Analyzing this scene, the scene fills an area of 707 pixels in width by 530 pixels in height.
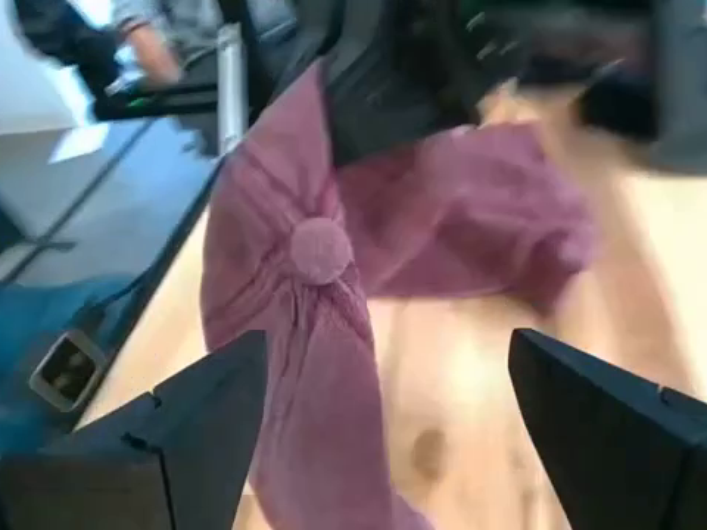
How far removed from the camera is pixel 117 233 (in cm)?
194.3

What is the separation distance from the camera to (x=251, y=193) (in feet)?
0.490

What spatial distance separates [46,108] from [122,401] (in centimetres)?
302.3

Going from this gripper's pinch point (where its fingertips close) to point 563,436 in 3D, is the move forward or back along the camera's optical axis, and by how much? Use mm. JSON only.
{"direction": "back", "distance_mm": 25}

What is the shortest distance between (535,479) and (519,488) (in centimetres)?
1.1

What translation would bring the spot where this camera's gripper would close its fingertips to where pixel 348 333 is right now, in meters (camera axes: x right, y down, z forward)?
(-0.012, 0.002, 0.033)

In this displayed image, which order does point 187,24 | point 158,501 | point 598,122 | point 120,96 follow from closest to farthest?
point 158,501 < point 598,122 < point 120,96 < point 187,24

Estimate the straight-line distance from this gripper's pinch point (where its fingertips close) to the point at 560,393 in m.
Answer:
0.036

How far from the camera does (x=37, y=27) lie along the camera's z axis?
0.592 m

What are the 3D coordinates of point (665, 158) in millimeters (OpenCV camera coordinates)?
(270, -92, 411)

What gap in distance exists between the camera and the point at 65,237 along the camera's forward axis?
198.8 cm

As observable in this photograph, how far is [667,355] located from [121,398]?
1.232 feet

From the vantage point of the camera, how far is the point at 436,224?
13.94 inches

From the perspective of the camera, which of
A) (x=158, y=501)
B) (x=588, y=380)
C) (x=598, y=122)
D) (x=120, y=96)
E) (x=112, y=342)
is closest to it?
(x=158, y=501)

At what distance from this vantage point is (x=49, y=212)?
215.6 centimetres

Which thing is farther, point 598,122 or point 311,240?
point 598,122

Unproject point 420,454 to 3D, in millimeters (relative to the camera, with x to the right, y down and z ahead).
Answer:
(40, 112, 283)

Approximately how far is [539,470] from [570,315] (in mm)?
112

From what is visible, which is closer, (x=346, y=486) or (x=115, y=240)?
(x=346, y=486)

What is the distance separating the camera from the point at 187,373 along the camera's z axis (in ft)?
0.267

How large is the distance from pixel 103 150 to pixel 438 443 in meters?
2.690

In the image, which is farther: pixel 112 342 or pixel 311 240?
pixel 112 342

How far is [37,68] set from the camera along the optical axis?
2560mm

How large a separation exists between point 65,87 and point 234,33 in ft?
8.611

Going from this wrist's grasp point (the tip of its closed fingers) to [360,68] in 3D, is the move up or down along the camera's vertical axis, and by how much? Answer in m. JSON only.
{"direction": "up", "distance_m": 0.082}

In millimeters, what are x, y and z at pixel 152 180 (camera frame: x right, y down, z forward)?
(-921, -388, 2181)

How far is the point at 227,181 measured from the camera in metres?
0.153
